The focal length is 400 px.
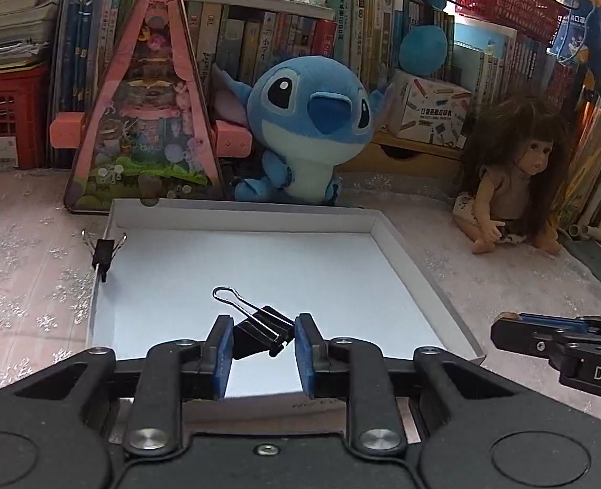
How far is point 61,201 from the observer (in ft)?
1.256

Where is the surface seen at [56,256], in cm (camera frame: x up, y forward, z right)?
(-1.3, 31.3, -22.3)

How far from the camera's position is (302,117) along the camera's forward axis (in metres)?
0.394

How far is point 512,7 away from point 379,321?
57.3 cm

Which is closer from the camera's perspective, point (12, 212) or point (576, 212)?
point (12, 212)

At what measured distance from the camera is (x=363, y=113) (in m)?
0.419

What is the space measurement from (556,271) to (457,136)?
0.879 feet

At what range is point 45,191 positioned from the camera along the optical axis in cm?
38.7

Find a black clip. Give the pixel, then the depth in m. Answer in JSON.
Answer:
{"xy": [262, 327], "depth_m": 0.159}

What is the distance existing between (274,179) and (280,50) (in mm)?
192

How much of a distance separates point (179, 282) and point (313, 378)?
0.256m

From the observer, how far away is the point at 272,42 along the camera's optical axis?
0.473 metres

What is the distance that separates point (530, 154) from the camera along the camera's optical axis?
0.493 m

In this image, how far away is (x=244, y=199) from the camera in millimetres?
418

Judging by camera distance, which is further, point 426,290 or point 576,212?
point 576,212

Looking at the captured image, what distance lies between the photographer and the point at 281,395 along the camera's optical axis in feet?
0.758

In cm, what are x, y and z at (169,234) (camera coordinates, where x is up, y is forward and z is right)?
(1.0, 38.3, -13.2)
